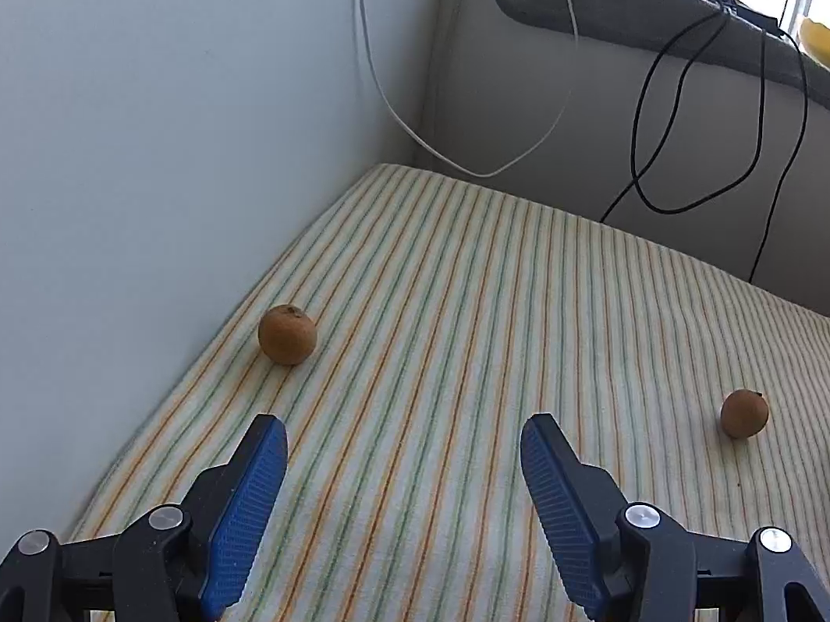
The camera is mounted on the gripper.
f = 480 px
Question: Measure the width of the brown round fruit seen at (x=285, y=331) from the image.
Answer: 2.6 cm.

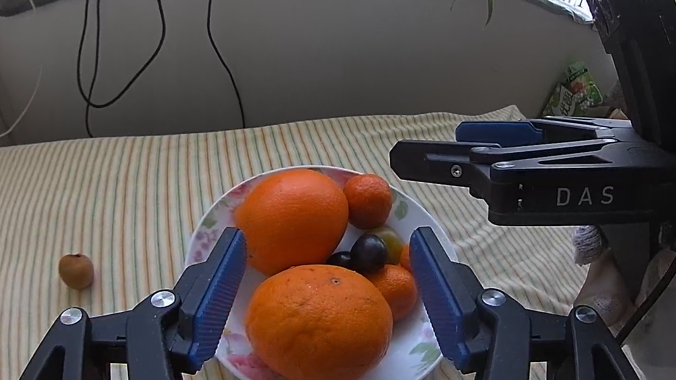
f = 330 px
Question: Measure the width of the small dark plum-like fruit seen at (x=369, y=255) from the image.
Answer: 2.3 cm.

